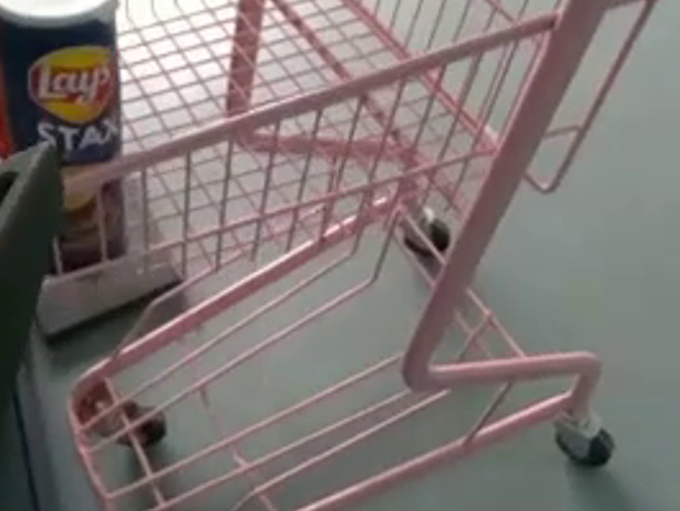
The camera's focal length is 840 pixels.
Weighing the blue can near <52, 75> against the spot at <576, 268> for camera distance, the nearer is the blue can near <52, 75>.
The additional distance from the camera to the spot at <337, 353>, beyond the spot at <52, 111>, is 0.8 m.
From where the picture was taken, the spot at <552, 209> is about 1.4 m away.
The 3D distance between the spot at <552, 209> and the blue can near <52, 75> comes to 1.1 m.
